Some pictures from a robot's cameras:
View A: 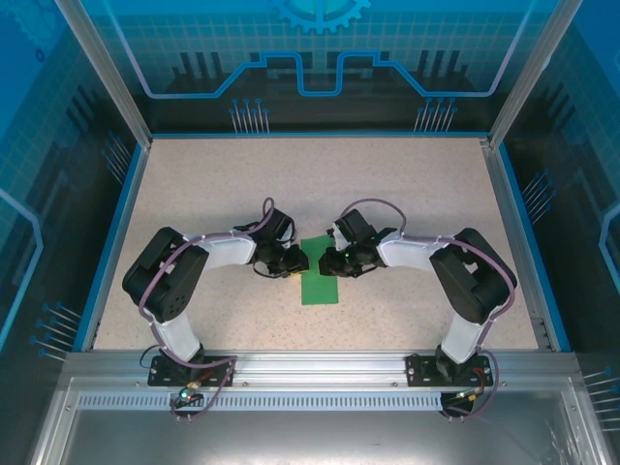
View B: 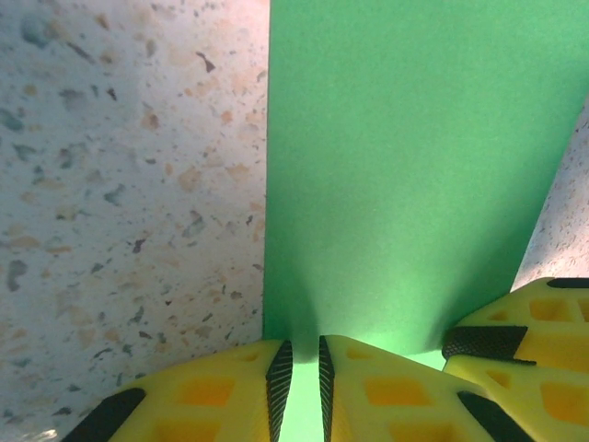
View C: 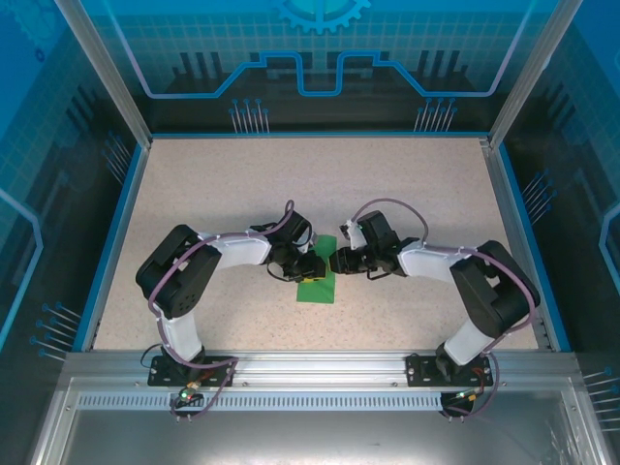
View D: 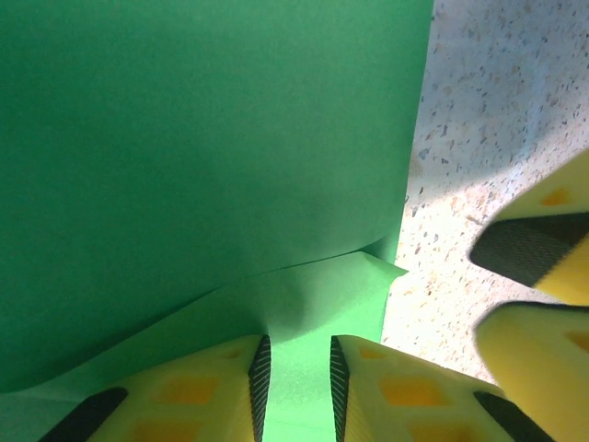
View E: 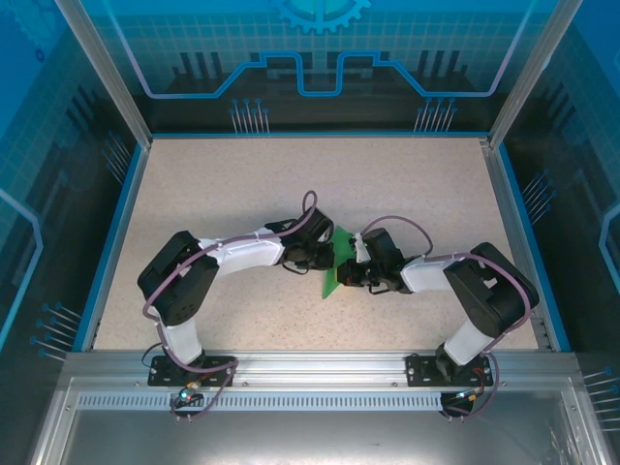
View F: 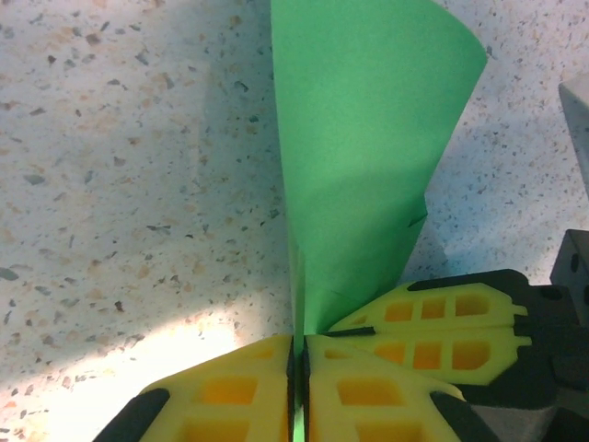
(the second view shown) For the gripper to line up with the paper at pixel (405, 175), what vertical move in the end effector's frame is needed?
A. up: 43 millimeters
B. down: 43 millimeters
A. up: 43 millimeters
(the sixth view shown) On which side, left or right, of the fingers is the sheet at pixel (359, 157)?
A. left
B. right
B. right
